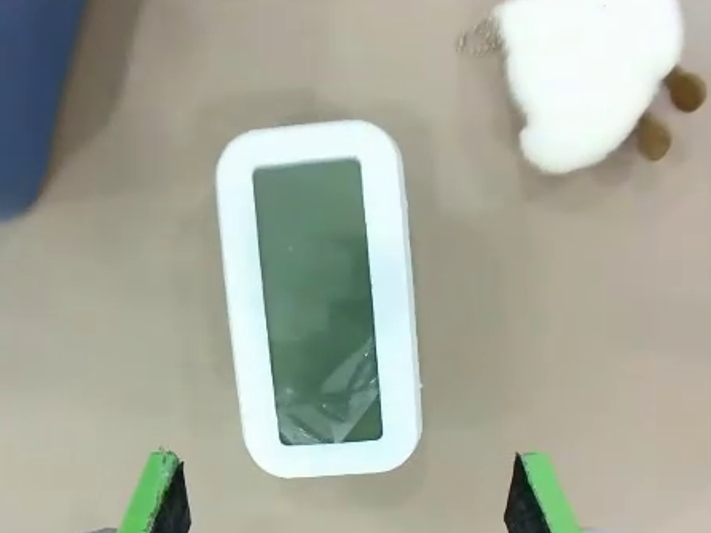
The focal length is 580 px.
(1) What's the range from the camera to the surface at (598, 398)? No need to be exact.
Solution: 0.26 meters from the camera.
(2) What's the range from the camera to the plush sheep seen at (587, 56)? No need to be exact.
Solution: 0.22 meters from the camera.
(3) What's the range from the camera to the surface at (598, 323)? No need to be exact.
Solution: 0.26 meters from the camera.
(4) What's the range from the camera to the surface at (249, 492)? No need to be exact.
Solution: 0.26 meters from the camera.
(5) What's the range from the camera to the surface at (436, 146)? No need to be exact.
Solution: 0.26 meters from the camera.
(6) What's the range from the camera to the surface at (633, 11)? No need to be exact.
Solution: 0.22 meters from the camera.
